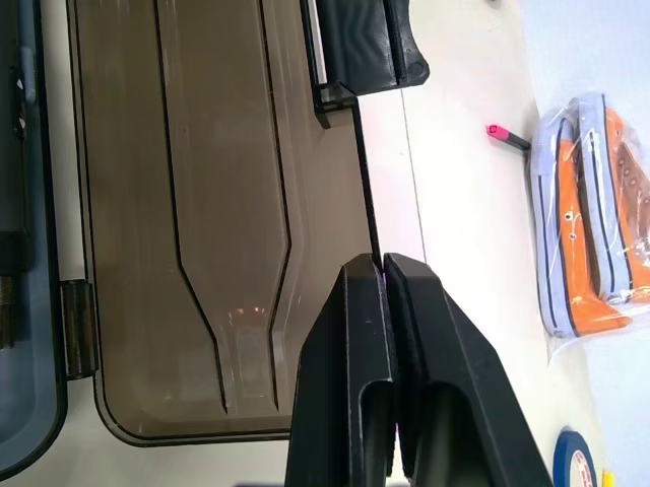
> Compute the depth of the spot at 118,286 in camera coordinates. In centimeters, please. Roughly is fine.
14
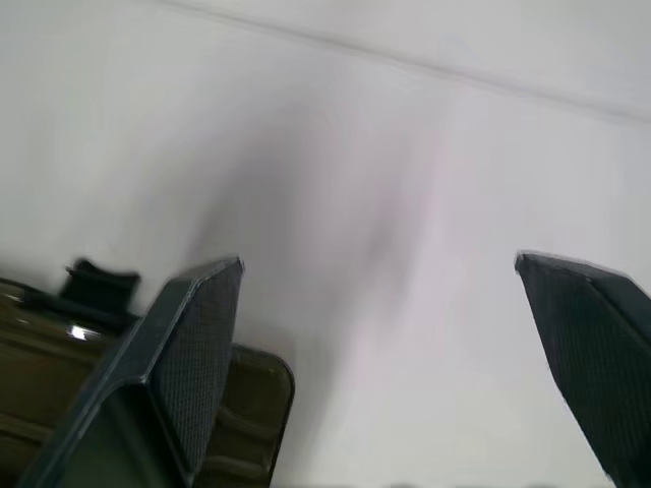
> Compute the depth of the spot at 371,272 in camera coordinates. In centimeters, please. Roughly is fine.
20
